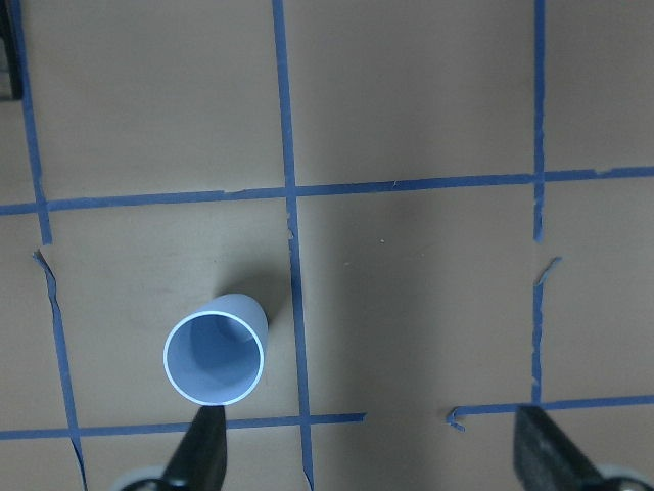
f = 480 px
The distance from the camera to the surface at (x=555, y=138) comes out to 45.3cm.
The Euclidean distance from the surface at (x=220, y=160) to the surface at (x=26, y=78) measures 18.9cm.
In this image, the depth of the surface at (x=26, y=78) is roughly 43.4cm.
